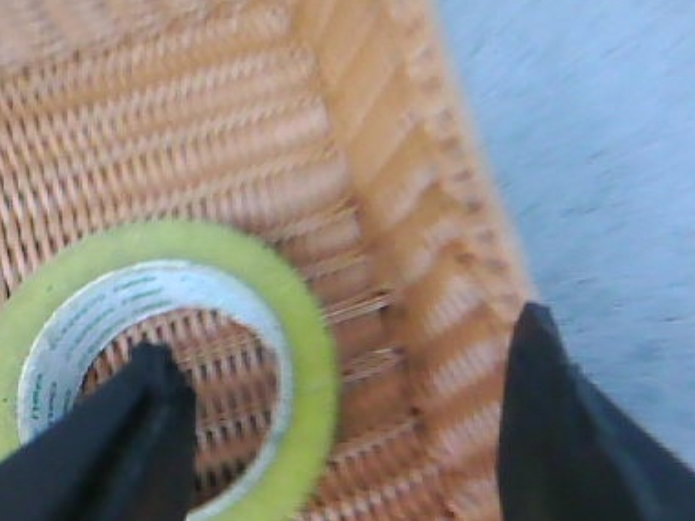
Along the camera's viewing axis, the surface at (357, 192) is 33 cm out.
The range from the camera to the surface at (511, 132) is 37 cm.
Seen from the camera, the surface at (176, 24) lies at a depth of 36 cm.
